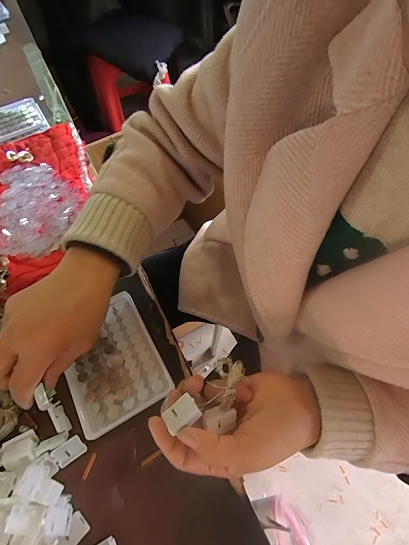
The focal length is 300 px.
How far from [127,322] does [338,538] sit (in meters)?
0.90

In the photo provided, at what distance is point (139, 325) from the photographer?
1.116ft

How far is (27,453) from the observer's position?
0.917 feet

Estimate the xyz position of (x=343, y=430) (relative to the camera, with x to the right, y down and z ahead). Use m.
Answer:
(0.112, 0.127, 0.239)

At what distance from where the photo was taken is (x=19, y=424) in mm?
294

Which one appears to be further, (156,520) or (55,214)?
(55,214)

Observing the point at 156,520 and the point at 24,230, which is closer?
the point at 156,520

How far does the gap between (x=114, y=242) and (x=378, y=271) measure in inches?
8.45

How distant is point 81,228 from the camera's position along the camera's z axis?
10.72 inches

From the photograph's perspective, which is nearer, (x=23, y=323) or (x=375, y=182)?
(x=375, y=182)

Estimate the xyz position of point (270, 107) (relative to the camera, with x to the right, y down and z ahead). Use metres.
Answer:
(0.048, -0.121, 0.219)

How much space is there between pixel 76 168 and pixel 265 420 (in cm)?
45.2

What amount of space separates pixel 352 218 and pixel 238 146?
0.10 meters

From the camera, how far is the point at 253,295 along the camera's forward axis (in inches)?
10.44

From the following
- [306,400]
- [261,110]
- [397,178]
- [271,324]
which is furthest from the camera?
[271,324]

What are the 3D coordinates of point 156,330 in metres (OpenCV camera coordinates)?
(-0.056, 0.068, 0.349)

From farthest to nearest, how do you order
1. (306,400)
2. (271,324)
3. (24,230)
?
(24,230)
(271,324)
(306,400)

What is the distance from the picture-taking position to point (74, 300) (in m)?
0.25

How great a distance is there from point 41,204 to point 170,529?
0.43 metres

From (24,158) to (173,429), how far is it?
49.2cm

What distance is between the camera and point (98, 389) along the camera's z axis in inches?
11.91

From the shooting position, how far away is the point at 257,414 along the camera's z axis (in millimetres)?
234

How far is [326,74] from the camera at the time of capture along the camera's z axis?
20.6cm
